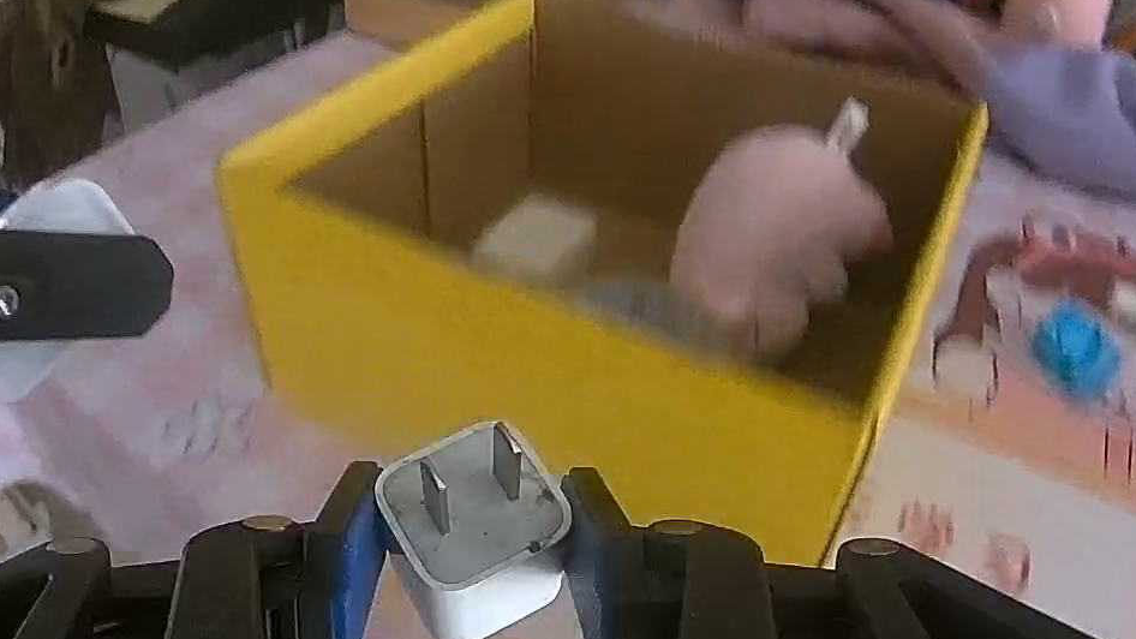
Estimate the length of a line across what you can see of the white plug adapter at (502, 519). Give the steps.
True span ≈ 2.5 cm
Edge pixels: (402, 568), (561, 491)
Span in the image = √((561 − 402)² + (568 − 491)²) = 177 px
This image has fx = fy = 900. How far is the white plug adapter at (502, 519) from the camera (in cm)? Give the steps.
Depth = focal length × true span / span in the image = 900 × 2.5 / 177 = 12.7 cm
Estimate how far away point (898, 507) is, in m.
0.32
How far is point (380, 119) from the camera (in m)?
0.38
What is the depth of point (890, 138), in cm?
36.2
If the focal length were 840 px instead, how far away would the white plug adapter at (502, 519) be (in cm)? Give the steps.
Depth = focal length × true span / span in the image = 840 × 2.5 / 177 = 11.9 cm
